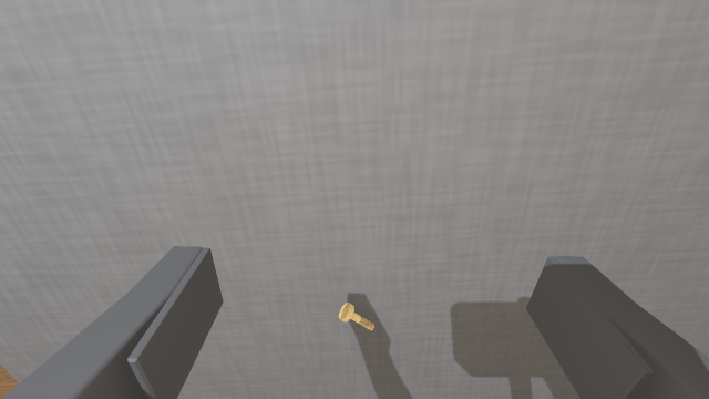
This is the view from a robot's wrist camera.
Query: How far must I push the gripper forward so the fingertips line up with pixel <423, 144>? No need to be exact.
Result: Around 4 in.
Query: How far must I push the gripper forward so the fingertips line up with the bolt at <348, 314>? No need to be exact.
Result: Around 3 in.
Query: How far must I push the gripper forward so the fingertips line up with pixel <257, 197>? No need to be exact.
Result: Around 4 in.
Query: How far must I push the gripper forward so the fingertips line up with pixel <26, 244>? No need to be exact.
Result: Around 4 in.
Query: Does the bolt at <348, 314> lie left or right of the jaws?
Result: Left.
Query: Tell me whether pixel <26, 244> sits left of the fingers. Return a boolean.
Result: True
